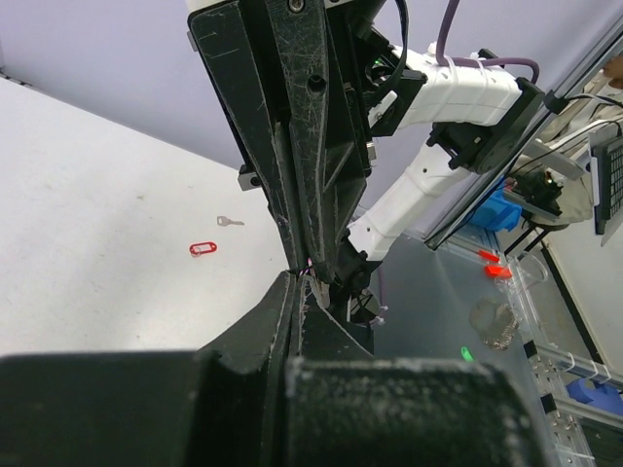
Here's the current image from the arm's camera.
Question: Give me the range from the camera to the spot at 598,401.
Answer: Approx. 79.0 cm

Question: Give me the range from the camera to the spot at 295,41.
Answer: Approx. 15.7 cm

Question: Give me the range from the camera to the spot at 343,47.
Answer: Approx. 18.7 cm

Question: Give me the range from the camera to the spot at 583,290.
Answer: Approx. 247.5 cm

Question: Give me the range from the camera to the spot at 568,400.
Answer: Approx. 74.0 cm

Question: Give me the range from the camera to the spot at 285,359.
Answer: Approx. 7.3 cm

